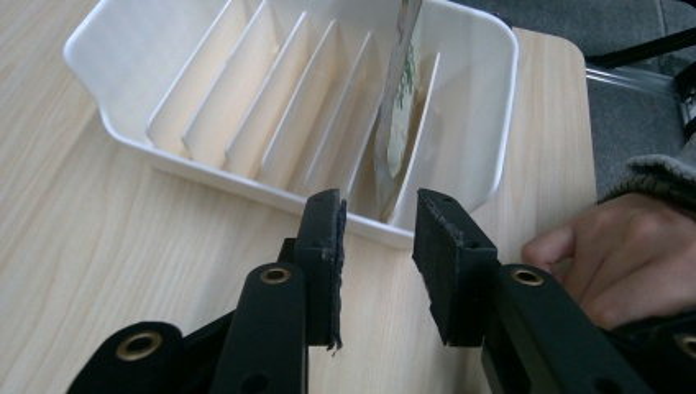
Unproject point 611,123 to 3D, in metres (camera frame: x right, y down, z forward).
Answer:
(0.858, -0.239, 1.152)

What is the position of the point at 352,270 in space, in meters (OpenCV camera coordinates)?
(0.003, 0.050, 0.245)

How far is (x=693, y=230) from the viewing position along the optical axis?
0.620 feet

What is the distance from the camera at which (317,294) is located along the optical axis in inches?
3.05

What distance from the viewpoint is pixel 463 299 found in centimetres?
7.9

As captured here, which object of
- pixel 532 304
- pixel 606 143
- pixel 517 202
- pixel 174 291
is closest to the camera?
pixel 532 304

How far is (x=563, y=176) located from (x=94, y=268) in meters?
0.35

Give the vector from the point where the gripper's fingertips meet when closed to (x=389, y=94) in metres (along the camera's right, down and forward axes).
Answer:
(0.012, -0.061, 0.072)

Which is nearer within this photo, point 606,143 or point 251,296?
point 251,296

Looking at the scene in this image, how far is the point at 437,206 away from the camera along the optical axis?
0.10 m

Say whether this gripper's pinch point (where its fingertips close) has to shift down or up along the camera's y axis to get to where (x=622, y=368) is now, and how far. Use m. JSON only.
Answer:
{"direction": "down", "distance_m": 0.017}

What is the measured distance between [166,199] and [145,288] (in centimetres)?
6.2

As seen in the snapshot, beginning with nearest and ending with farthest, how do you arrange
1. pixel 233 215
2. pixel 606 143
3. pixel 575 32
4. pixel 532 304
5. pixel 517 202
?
pixel 532 304 → pixel 233 215 → pixel 517 202 → pixel 606 143 → pixel 575 32

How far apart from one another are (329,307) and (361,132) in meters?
0.22

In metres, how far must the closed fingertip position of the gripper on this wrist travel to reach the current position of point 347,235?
0.14

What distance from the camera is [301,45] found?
25.8 cm

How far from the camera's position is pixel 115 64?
0.21 m

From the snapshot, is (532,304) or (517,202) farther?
(517,202)

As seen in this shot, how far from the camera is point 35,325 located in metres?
0.21

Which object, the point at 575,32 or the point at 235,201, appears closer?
the point at 235,201

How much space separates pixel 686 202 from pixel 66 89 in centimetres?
43.2

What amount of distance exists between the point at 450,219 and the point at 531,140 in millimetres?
257

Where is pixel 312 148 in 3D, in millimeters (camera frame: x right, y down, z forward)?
(-27, -37, 273)

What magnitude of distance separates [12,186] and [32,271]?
67 millimetres

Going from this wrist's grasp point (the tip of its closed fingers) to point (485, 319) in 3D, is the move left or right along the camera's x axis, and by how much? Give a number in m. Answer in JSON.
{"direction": "right", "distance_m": 0.021}

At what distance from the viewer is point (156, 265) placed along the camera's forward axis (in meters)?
0.23

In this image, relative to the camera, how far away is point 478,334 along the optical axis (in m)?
0.08
